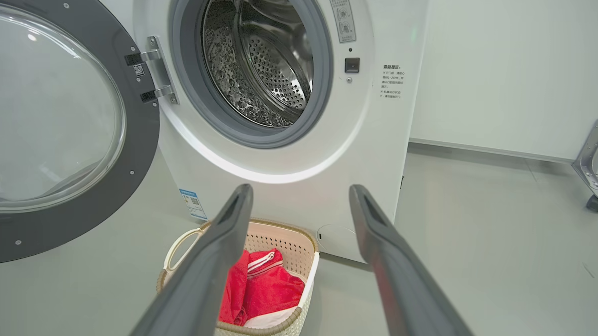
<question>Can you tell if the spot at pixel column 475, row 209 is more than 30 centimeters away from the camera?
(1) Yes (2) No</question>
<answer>(1) Yes</answer>
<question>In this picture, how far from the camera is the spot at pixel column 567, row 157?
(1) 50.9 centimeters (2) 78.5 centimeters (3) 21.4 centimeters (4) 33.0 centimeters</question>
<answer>(2) 78.5 centimeters</answer>
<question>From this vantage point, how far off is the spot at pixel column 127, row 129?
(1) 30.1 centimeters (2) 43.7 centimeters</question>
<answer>(2) 43.7 centimeters</answer>
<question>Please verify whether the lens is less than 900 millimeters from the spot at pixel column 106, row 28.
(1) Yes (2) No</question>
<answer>(1) Yes</answer>
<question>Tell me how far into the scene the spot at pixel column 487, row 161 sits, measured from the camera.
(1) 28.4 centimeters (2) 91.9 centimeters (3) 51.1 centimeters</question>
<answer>(2) 91.9 centimeters</answer>
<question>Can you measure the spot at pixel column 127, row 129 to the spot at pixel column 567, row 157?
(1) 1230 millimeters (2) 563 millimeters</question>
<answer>(1) 1230 millimeters</answer>
